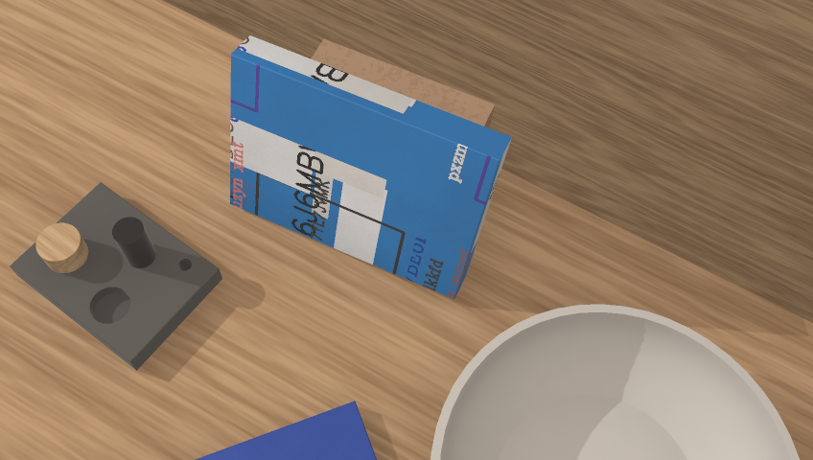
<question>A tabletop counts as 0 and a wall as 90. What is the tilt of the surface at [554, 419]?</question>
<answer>0 degrees.</answer>
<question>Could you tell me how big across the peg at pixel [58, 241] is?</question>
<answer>0.9 inches.</answer>
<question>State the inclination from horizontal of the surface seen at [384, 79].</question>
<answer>0 degrees.</answer>
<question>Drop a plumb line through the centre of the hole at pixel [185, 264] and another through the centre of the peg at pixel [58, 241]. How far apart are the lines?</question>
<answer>2.4 inches.</answer>
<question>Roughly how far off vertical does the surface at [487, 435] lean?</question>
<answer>58 degrees.</answer>
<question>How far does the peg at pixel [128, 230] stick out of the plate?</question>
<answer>1.1 inches.</answer>
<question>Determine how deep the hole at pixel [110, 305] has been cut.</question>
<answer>0.3 inches.</answer>
